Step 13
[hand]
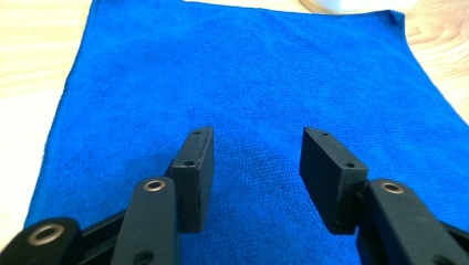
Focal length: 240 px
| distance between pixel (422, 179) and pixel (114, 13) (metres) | 0.252 |
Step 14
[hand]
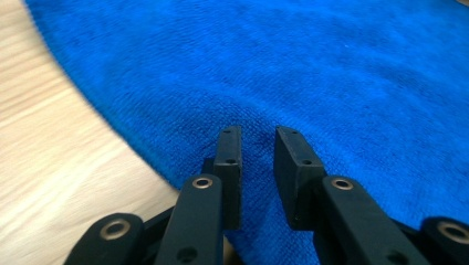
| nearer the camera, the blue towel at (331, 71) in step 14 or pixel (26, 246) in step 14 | pixel (26, 246) in step 14 |
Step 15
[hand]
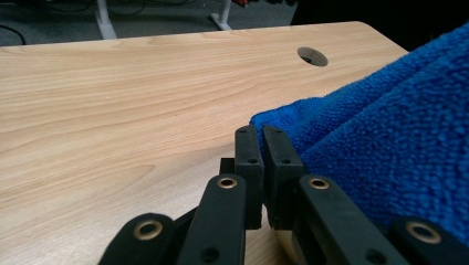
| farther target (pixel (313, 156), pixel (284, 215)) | pixel (313, 156) |
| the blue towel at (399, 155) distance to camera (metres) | 0.091 |
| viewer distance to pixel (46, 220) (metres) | 0.143 |
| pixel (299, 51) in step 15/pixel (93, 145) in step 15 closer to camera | pixel (93, 145) in step 15 |
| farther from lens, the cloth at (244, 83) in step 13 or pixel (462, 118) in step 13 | pixel (462, 118) in step 13 |
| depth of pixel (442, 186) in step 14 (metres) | 0.136 |
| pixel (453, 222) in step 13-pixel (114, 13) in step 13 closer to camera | pixel (453, 222) in step 13 |
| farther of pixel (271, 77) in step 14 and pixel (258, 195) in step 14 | pixel (271, 77) in step 14 |
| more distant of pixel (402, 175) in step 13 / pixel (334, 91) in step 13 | pixel (334, 91) in step 13 |
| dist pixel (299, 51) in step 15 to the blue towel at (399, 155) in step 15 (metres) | 0.307 |
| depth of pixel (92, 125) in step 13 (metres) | 0.133 |
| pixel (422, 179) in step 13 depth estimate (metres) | 0.165 |
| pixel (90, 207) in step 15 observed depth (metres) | 0.154 |
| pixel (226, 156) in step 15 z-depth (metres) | 0.204 |
